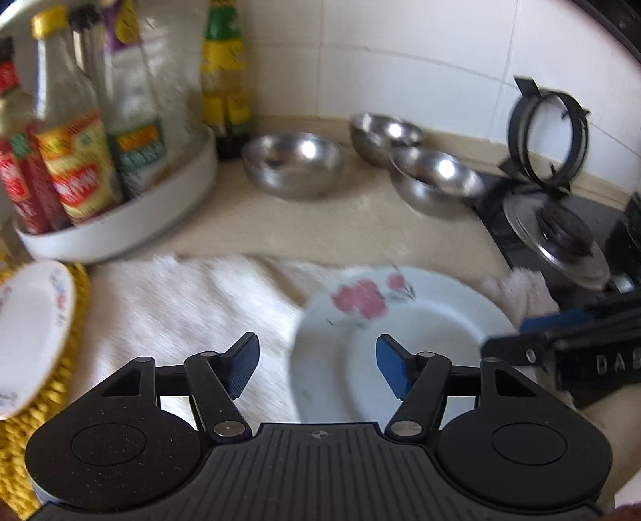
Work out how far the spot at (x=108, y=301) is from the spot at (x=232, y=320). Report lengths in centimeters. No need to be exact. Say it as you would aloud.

twelve centimetres

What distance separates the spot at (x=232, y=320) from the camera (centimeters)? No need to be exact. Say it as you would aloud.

twenty-one centimetres

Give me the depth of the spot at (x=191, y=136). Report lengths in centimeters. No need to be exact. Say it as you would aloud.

thirty-three centimetres

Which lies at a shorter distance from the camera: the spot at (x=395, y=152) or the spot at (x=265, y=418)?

the spot at (x=265, y=418)

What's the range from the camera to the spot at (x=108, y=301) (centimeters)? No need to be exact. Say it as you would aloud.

twenty-one centimetres

